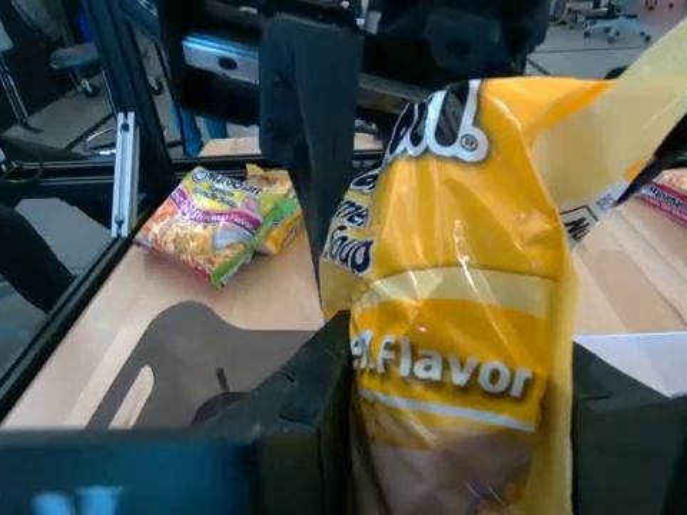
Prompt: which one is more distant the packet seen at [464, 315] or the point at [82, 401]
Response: The point at [82, 401]

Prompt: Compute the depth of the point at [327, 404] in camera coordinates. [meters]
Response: 0.065 meters

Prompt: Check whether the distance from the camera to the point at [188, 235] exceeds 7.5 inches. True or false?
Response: True

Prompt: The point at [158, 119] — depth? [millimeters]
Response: 580 millimeters

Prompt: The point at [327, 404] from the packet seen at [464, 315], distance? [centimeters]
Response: 2.7 centimeters

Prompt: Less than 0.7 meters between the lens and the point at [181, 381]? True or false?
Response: True

